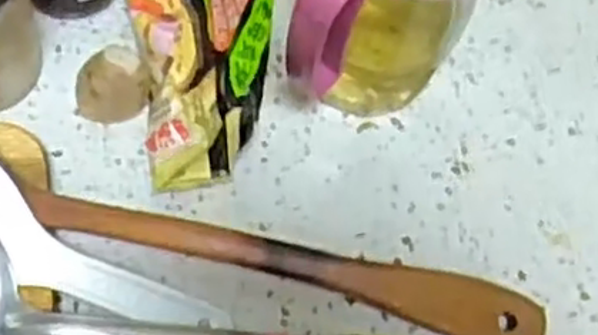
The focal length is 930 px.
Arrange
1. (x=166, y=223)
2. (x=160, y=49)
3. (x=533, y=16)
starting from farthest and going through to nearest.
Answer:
(x=533, y=16) → (x=160, y=49) → (x=166, y=223)

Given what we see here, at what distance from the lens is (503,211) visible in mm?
518

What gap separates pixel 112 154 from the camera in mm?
494

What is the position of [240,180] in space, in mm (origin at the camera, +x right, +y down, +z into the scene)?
(-32, 7, 500)

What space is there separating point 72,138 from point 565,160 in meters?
0.27

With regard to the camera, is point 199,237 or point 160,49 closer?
point 199,237

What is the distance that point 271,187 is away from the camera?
0.50 metres

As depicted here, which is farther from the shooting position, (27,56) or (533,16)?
(533,16)

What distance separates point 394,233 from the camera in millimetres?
504

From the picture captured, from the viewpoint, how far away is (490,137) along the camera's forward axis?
0.54m

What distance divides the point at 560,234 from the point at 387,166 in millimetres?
97

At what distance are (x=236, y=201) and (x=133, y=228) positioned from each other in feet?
0.22

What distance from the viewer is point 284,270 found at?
0.46 m

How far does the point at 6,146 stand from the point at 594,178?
1.054 ft

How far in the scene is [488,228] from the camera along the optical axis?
51.2 cm

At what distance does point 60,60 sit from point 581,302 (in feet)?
1.02

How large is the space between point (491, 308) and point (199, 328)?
147 mm

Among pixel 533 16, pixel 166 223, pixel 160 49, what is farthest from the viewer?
pixel 533 16

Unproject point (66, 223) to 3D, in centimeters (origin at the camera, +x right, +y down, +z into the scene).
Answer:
(-11.4, 2.8, 44.5)

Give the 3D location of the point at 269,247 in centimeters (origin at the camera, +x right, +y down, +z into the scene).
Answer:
(-1.5, 3.9, 46.0)

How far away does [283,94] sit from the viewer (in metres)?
0.53

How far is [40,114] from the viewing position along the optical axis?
0.50m

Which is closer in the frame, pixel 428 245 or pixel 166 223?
pixel 166 223
